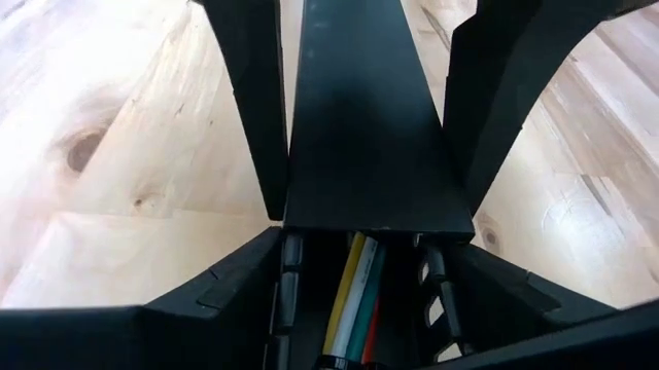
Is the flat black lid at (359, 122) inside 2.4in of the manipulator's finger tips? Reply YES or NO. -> YES.
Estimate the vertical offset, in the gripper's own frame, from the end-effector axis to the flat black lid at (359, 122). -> Up by 1.5in.
